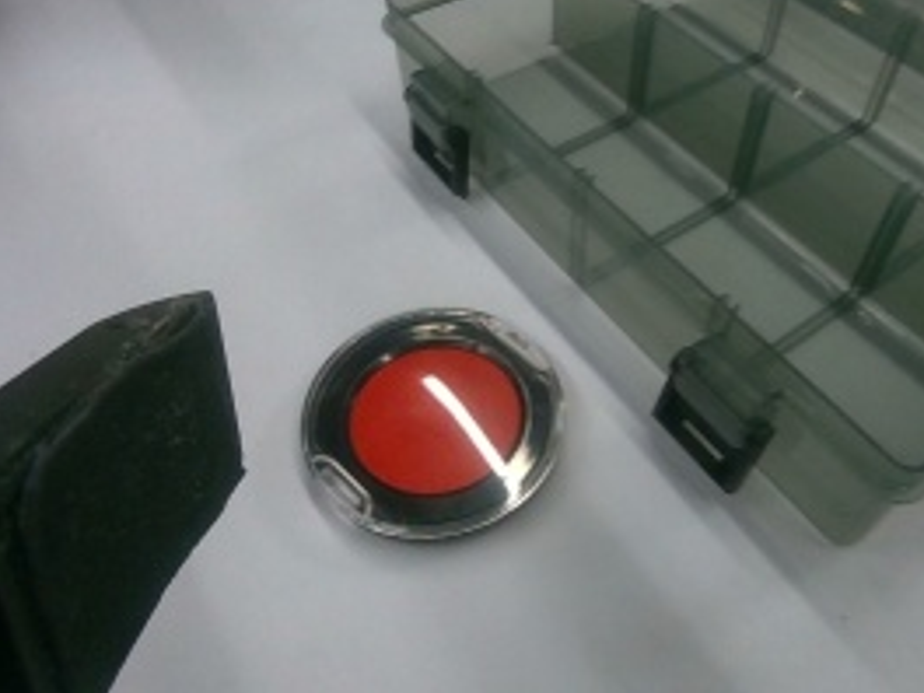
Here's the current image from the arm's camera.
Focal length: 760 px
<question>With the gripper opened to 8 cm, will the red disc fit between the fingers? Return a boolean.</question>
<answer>true</answer>
